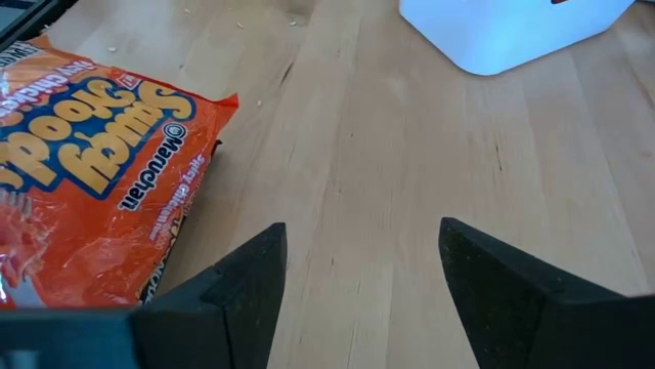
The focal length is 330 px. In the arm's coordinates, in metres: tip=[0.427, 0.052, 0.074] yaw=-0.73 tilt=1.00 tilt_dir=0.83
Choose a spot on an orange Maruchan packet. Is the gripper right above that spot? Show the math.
Orange Maruchan packet: pixel (107, 133)
Where the gripper would land: (345, 308)
Offset right in the image ≈ -0.107 m
Offset up in the image ≈ 0.054 m
Image right, in the arm's axes = (cos(yaw), sin(yaw)) = (cos(-0.73), sin(-0.73)) = (0.745, -0.667)
Image up, in the arm's axes = (-sin(yaw), cos(yaw)) = (0.667, 0.745)
Move = offset right × image right + offset up × image up = -0.107 × (0.745, -0.667) + 0.054 × (0.667, 0.745) = (-0.044, 0.112) m
New position = tip + move = (0.427, 0.052) + (-0.044, 0.112) = (0.383, 0.164) m
Length of the move = √((-0.044)² + 0.112²) = 0.120 m
Lined up (within 0.02 m)? 0.120 ≥ 0.02, so no
